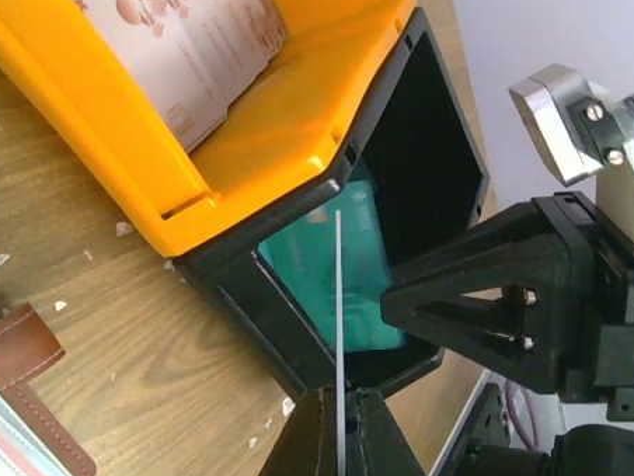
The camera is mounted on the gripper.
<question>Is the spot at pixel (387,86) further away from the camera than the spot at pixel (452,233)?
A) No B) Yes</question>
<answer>A)</answer>
